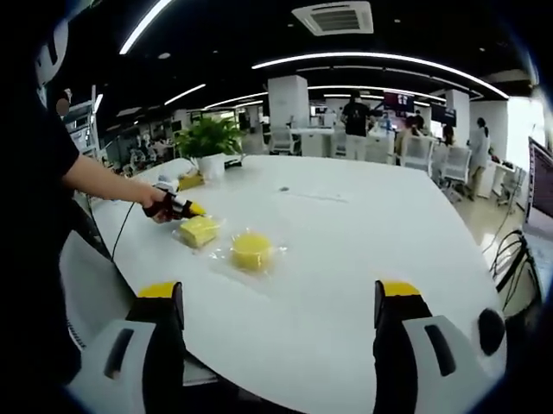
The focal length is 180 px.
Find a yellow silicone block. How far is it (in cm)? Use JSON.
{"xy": [251, 246], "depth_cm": 35.3}
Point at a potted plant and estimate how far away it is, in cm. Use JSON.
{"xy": [212, 138], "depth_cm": 81.5}
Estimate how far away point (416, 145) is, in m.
1.79
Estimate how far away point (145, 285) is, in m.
0.29
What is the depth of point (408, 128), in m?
1.86
